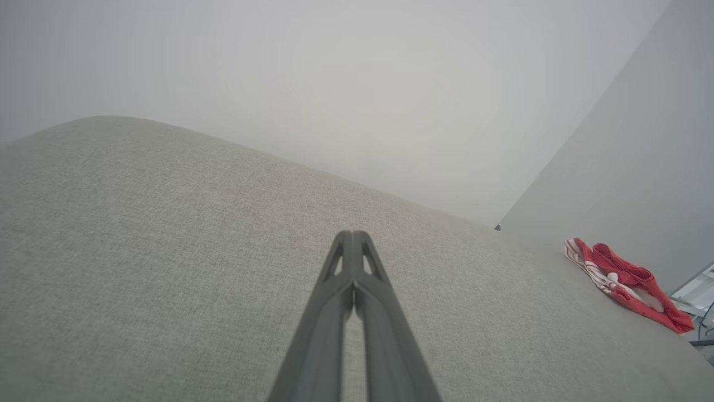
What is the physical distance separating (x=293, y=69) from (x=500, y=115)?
452mm

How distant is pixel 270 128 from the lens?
0.60 m

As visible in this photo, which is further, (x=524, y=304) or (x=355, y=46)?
(x=355, y=46)

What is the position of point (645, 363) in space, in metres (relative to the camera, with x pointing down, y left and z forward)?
(0.209, -0.354, 0.308)

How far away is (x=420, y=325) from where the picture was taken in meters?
0.23

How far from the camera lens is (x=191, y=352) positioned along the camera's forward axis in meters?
0.16

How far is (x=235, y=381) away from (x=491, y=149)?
659 mm

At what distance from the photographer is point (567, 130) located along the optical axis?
2.038 ft

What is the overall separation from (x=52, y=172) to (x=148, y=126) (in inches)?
6.12

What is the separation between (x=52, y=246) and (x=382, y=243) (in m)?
0.27

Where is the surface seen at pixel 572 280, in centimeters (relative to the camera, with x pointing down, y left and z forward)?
(13.5, -33.2, 40.9)

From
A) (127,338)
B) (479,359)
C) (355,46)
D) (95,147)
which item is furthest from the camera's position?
(355,46)

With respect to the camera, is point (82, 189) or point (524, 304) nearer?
point (82, 189)

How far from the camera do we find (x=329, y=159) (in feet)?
2.12

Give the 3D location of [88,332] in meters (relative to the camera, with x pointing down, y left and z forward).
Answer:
(0.082, 0.155, 0.151)

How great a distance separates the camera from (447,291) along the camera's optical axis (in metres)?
0.28

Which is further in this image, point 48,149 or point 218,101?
point 218,101

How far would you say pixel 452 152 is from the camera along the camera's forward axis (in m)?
0.65

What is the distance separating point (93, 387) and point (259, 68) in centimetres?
54.2

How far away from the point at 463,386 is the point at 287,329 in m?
0.14

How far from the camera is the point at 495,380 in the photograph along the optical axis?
0.22 meters

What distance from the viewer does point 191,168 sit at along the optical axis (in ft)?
1.02

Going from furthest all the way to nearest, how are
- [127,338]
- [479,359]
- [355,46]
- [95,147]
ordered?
[355,46] > [95,147] > [479,359] > [127,338]
